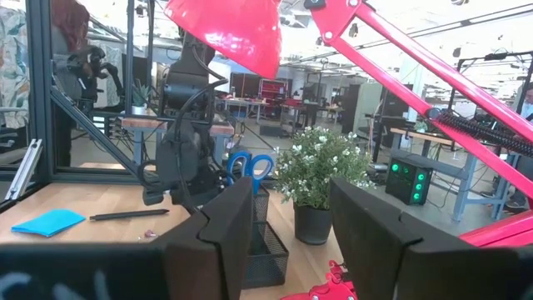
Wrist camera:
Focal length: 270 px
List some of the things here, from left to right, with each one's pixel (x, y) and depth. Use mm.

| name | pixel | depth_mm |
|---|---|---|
| blue sticky note | [55, 221] | 500 |
| wooden workbench | [139, 127] | 1851 |
| potted plant | [140, 96] | 2121 |
| red desk lamp | [247, 32] | 250 |
| black mesh organizer | [261, 202] | 477 |
| black mesh organizer | [267, 257] | 383 |
| potted plant | [305, 171] | 472 |
| wooden workbench | [308, 267] | 455 |
| black computer tower | [410, 182] | 3289 |
| wooden workbench | [435, 137] | 3211 |

